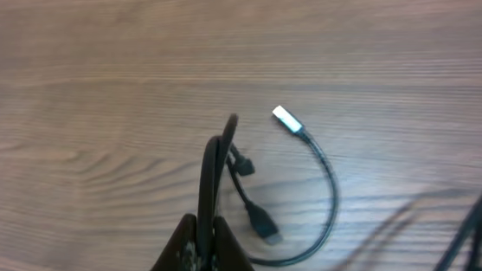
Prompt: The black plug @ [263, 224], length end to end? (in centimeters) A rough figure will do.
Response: 4 centimeters

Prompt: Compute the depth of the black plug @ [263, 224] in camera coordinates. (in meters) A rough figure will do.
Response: 0.25 meters

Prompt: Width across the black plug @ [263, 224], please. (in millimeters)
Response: 19 millimeters

